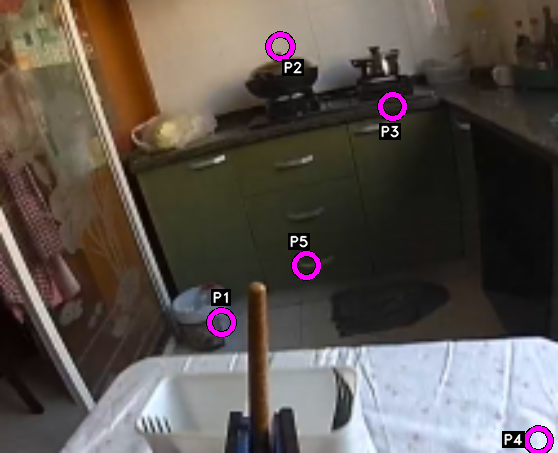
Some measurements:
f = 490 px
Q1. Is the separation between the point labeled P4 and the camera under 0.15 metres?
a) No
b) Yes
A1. a)

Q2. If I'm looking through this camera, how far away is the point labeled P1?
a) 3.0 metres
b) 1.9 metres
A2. b)

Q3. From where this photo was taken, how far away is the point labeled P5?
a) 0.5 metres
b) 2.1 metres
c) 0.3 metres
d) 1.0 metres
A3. b)

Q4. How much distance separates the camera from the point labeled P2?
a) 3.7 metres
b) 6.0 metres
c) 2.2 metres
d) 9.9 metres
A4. c)

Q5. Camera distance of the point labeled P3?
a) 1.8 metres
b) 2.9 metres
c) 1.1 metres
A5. a)

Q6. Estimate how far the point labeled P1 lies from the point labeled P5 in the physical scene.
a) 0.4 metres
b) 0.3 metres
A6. a)

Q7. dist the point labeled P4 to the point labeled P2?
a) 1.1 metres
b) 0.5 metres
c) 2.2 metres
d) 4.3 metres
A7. c)

